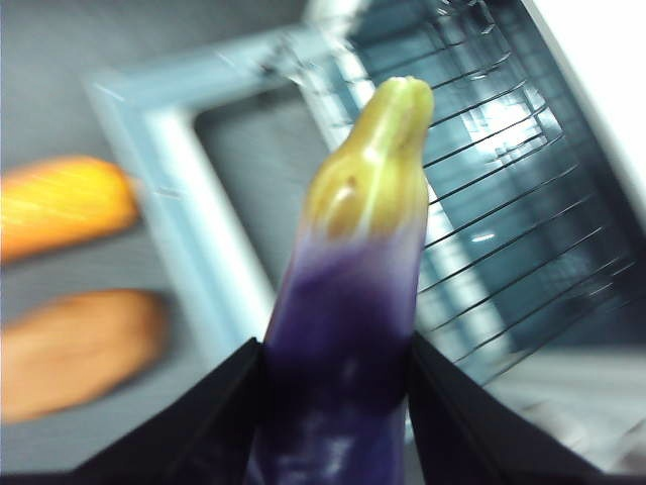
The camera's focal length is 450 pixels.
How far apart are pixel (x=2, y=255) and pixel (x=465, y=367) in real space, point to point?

298 millimetres

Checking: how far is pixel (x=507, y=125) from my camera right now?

353 millimetres

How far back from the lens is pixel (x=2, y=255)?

262 millimetres

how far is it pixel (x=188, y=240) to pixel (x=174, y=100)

106 millimetres

